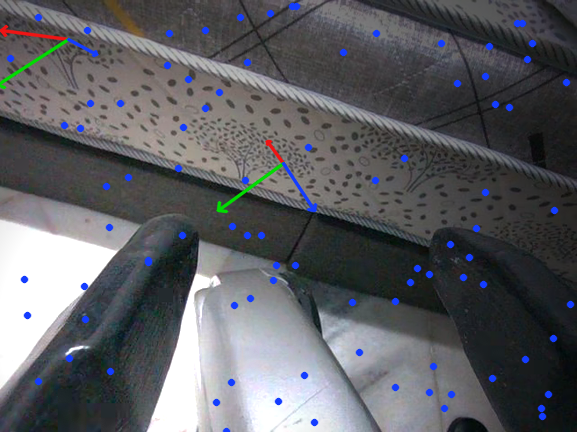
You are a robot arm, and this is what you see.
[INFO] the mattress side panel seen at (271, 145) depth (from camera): 29.6 cm
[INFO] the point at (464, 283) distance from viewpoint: 8.4 cm
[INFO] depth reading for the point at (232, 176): 35.8 cm
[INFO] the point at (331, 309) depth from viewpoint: 56.9 cm
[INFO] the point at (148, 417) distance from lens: 7.2 cm
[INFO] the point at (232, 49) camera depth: 23.2 cm
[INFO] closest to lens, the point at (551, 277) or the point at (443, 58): the point at (551, 277)
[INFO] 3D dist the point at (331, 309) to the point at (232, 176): 30.2 cm
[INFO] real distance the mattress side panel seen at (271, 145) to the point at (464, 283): 23.2 cm
